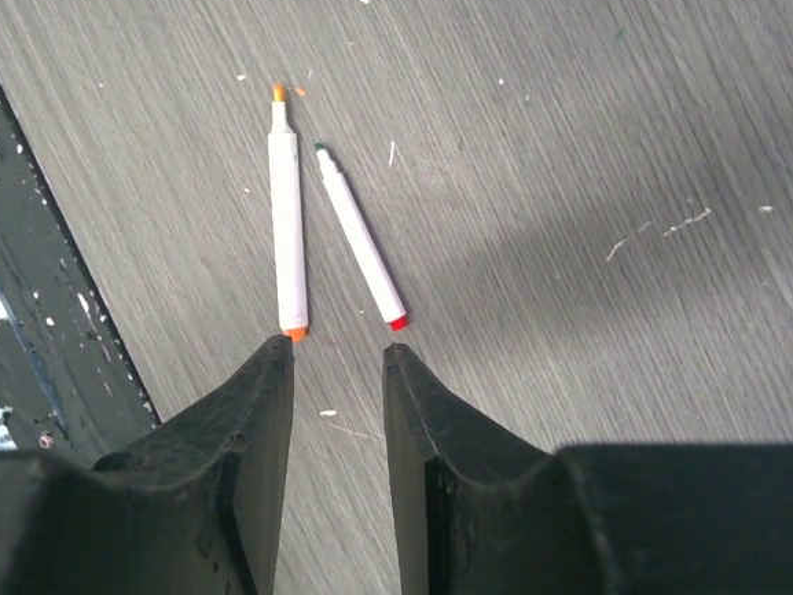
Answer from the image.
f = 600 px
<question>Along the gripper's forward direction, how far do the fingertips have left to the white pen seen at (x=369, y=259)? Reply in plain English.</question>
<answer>Approx. 9.0 cm.</answer>
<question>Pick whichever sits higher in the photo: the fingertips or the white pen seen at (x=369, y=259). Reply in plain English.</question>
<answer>In the photo, the white pen seen at (x=369, y=259) appears higher than the fingertips.</answer>
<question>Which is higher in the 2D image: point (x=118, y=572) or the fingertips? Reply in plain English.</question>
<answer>In the 2D image, the fingertips appear higher than point (x=118, y=572).</answer>
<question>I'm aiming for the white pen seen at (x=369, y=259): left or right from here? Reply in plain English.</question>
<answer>Looks like right.</answer>
